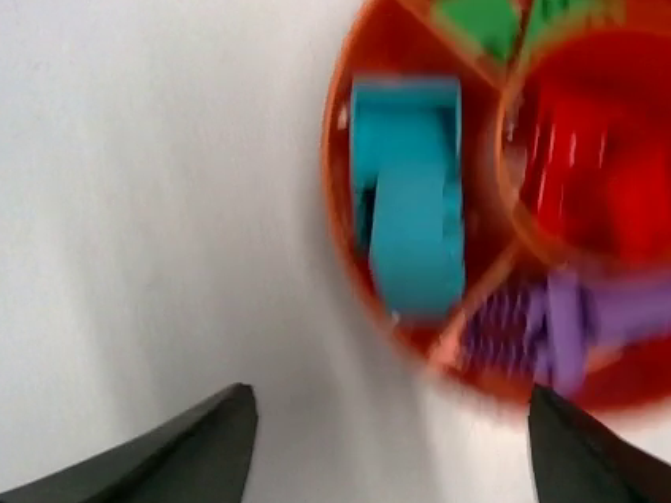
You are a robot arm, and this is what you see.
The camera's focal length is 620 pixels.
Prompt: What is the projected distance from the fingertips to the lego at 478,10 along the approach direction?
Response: 0.118 m

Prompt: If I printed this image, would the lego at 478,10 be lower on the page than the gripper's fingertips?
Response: no

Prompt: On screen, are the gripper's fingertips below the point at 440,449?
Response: no

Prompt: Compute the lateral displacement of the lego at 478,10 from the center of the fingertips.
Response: 0.024 m to the right

